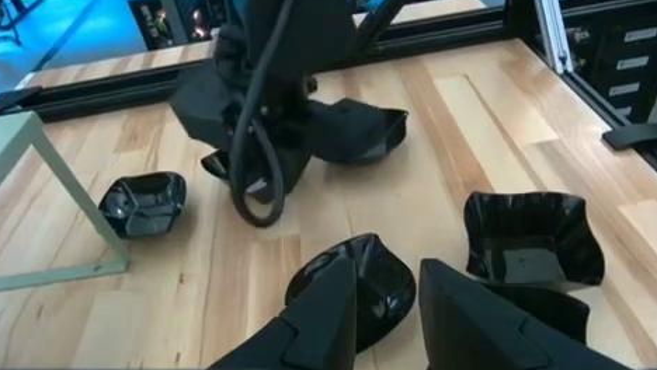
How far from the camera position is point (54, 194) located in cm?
50.8

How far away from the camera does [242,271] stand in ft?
1.24

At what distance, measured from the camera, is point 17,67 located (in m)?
3.47

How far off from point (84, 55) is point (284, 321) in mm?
3966

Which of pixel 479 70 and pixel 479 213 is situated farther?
pixel 479 70

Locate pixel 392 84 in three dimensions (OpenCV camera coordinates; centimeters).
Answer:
(8.1, -12.6, 57.8)

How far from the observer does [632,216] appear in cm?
35.3

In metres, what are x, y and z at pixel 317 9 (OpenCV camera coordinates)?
(-0.006, -0.098, 0.259)

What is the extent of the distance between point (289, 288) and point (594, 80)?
591mm

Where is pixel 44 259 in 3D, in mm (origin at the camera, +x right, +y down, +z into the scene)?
(-264, 70, 429)

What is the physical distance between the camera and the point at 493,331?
6.8 cm

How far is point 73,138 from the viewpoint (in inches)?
23.65

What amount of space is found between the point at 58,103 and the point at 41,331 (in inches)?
15.81

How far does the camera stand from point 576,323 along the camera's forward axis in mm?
262

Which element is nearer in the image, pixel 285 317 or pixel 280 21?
pixel 285 317

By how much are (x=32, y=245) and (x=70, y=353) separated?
0.15 metres

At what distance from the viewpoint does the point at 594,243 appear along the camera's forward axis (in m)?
0.30

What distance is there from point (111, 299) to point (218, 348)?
115mm

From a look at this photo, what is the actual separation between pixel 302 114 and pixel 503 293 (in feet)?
0.64

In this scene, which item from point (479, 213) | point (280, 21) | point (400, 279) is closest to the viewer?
point (280, 21)

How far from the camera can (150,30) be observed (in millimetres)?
2429

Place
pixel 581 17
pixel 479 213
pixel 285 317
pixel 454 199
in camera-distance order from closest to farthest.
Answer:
1. pixel 285 317
2. pixel 479 213
3. pixel 454 199
4. pixel 581 17

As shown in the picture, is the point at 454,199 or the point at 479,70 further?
the point at 479,70
